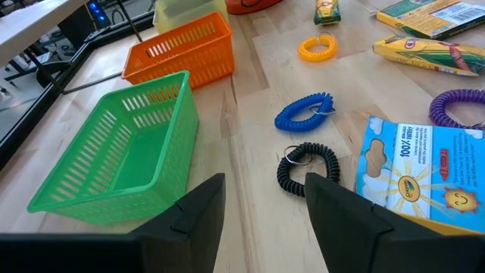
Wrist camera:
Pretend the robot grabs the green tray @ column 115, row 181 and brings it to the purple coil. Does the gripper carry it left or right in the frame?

Right.

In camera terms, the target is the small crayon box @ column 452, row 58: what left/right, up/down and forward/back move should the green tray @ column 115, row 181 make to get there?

Right 12.6 inches, up 4.6 inches, back 1.7 inches.

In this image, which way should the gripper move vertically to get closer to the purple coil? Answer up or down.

Up.

